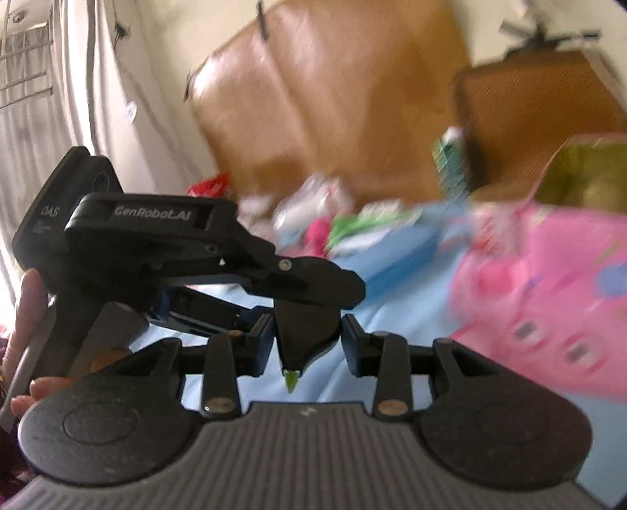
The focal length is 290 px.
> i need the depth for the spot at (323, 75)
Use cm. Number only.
54.6
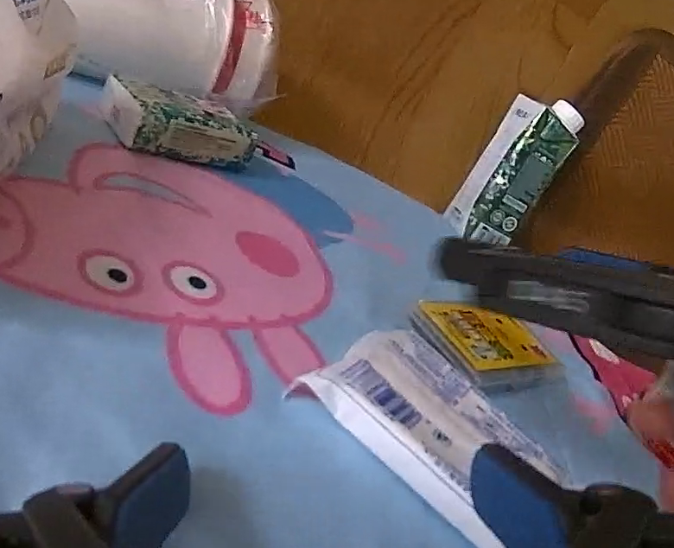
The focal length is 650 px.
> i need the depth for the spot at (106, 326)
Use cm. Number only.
19.1
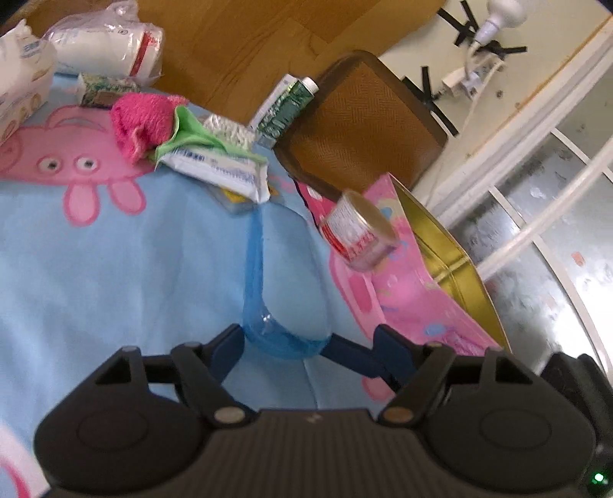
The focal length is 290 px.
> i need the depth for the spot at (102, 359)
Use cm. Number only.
10.1
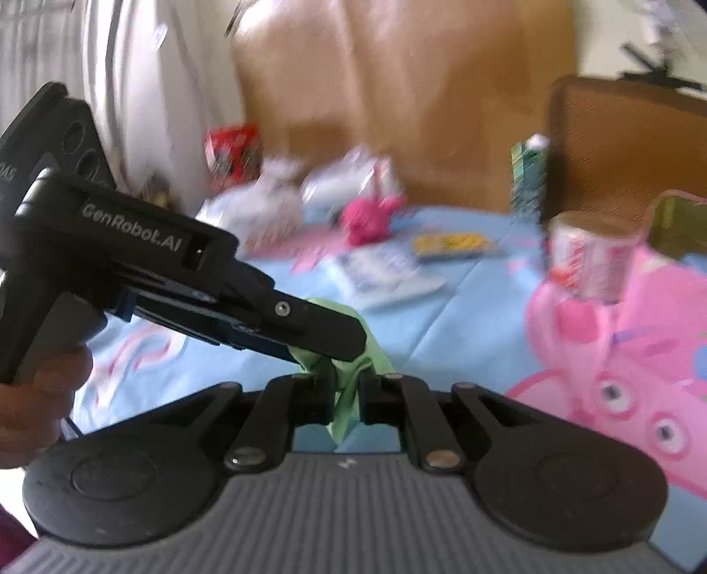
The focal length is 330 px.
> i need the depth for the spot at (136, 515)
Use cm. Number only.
3.6
